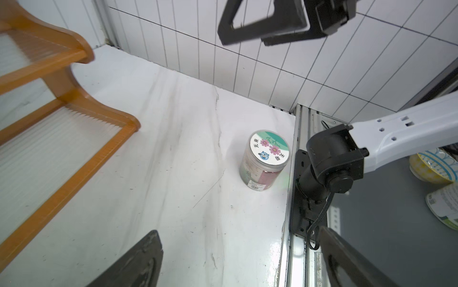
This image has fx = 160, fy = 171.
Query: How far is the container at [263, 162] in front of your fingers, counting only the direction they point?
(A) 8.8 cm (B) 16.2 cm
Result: B
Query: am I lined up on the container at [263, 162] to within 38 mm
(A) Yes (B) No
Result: B
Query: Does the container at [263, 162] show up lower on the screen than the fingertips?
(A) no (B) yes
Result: A
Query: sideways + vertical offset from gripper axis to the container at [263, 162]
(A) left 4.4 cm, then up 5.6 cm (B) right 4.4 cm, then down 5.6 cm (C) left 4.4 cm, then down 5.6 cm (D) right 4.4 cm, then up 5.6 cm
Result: B
